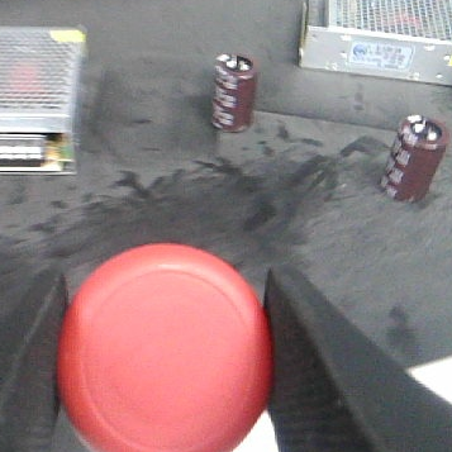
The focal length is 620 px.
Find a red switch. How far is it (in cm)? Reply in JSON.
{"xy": [165, 372], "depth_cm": 8.9}
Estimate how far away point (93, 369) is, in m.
0.083
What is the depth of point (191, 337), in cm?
9.2
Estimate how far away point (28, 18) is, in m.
0.583
